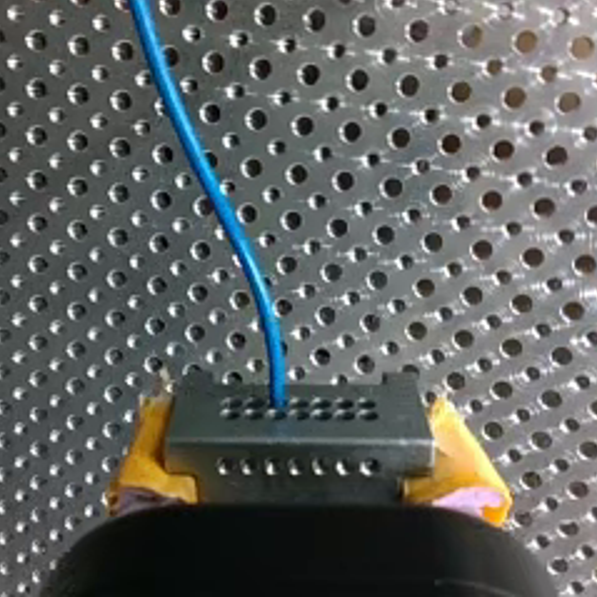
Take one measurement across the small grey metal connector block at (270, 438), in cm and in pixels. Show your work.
True span ≈ 4.1 cm
Edge pixels: (168, 437), (433, 440)
Span in pixels = √((433 - 168)² + (440 - 437)²) = 265 px
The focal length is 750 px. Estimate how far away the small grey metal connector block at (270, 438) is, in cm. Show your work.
Distance from the camera = focal length · true span / span in pixels = 750 · 4.1 / 265 = 11.6 cm
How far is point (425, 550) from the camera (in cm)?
7.7
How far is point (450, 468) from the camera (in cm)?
11.6
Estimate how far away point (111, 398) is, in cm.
37.3
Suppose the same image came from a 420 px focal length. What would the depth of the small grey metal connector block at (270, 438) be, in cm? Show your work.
Distance from the camera = focal length · true span / span in pixels = 420 · 4.1 / 265 = 6.5 cm
